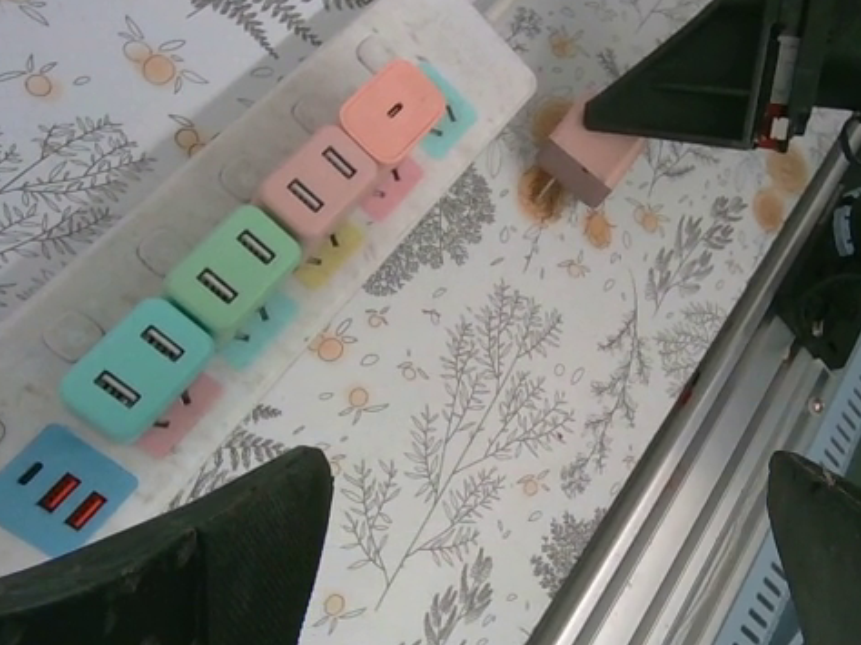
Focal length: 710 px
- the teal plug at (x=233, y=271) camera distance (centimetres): 22.4
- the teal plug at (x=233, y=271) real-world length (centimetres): 3.9
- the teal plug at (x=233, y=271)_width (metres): 0.026
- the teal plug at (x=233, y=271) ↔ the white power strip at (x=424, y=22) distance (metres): 0.165
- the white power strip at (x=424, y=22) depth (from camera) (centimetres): 32.1
